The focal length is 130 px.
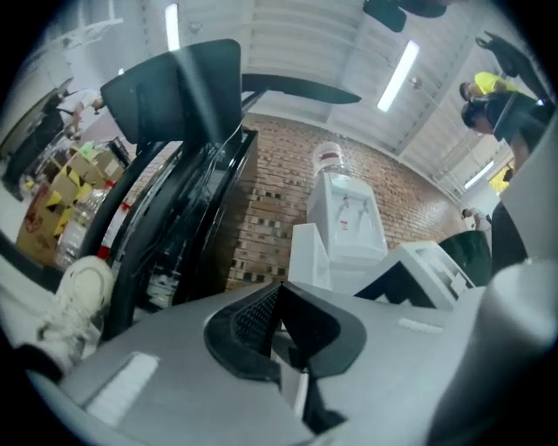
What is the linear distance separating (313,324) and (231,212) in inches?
20.13

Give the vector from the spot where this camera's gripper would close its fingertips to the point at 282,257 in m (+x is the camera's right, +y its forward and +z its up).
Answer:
(0.005, 0.658, -0.164)

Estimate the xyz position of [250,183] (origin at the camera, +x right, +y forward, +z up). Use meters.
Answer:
(-0.186, 0.784, 0.234)

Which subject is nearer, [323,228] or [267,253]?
[323,228]

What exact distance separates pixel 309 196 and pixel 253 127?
3.695 ft

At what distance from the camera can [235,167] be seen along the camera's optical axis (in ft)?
1.59

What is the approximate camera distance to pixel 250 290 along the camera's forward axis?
0.09 meters

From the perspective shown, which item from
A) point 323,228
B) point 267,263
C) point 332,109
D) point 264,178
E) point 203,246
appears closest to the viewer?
point 203,246

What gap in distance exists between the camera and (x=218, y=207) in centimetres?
39.2

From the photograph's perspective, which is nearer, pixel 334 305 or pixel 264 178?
pixel 334 305

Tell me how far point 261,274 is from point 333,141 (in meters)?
1.77

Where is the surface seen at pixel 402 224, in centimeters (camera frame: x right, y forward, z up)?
(127.3, 108.9, -3.4)

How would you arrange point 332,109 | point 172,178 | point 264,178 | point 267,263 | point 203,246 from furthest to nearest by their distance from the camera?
1. point 332,109
2. point 264,178
3. point 267,263
4. point 203,246
5. point 172,178

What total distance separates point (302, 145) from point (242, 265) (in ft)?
4.39

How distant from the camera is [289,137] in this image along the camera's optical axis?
1362 mm

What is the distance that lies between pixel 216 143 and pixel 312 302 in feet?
1.31

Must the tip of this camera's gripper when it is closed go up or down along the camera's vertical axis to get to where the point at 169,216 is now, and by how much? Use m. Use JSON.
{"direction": "up", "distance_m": 0.064}

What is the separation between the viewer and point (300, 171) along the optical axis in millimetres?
1123

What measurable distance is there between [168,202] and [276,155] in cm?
112.4

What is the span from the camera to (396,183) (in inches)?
55.44

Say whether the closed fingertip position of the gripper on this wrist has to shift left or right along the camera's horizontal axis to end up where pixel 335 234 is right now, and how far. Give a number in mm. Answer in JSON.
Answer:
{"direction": "right", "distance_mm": 188}

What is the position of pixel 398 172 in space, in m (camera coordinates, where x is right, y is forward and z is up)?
(1.839, 1.574, 0.753)

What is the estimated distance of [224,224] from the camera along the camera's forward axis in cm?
46.0

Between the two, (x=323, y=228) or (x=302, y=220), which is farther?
(x=302, y=220)

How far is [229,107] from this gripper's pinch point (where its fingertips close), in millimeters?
339

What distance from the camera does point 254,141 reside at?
621 millimetres

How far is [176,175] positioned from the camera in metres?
0.25
